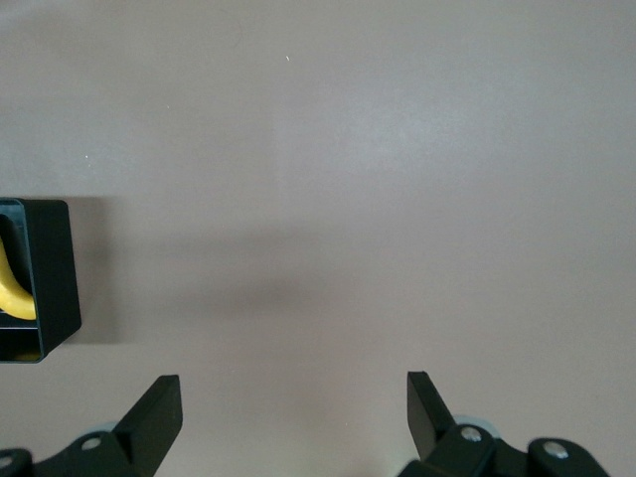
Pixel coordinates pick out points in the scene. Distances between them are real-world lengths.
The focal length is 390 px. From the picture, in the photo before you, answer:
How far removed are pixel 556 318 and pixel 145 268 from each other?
0.678 meters

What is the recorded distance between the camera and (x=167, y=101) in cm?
58.7

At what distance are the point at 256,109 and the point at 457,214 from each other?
13.70 inches

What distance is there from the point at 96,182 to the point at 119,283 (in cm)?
17.0

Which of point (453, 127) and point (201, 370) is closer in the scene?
point (453, 127)

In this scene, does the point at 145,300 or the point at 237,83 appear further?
the point at 145,300

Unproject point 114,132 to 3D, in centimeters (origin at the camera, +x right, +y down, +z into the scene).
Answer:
(-32.3, -16.8, 59.8)

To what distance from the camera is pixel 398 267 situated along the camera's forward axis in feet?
2.020

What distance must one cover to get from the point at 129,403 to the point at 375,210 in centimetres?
54.9

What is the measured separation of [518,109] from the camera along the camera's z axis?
1.861 ft

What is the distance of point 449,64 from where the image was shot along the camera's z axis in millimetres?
561

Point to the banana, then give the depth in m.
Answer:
[13,293], 0.586 m

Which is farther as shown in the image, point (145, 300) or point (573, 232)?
point (145, 300)

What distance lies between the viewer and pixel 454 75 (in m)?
0.563

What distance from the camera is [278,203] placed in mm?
607

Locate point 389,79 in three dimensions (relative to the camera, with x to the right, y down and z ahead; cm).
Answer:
(10.2, -23.7, 56.8)

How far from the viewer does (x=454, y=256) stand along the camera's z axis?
60.9 centimetres

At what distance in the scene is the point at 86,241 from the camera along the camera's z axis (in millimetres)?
631

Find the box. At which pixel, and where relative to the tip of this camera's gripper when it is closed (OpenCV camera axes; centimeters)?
[54,279], offset (-39.2, 0.0, 41.2)
